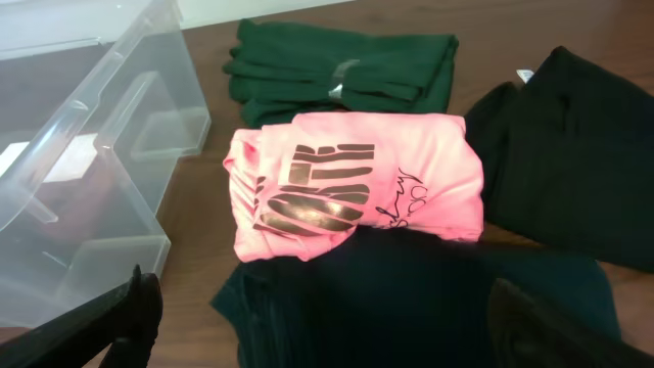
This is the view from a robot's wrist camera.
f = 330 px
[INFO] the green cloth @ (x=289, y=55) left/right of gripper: left
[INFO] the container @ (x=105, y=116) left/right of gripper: left
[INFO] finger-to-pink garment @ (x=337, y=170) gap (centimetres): 16
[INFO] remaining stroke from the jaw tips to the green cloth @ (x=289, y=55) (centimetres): 33
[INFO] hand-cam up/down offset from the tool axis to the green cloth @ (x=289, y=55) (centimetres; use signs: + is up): +5
